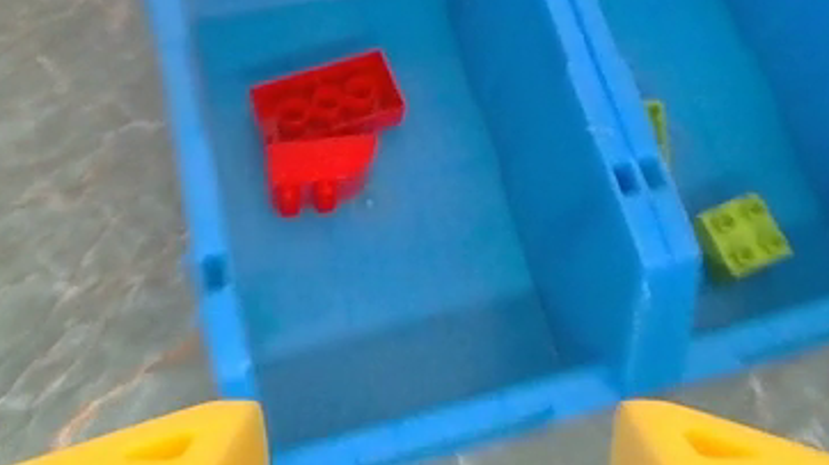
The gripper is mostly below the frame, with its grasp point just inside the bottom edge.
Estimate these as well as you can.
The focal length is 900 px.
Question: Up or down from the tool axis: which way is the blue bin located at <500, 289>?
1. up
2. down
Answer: 2.

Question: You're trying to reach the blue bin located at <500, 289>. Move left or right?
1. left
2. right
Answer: 2.

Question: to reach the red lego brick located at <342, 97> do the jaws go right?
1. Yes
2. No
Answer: 2.

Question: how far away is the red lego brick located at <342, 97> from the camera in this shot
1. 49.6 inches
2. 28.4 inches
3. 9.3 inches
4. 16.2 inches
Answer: 4.

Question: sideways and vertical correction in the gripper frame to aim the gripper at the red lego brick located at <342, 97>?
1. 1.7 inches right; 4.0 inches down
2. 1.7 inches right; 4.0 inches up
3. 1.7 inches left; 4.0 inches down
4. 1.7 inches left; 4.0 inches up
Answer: 3.

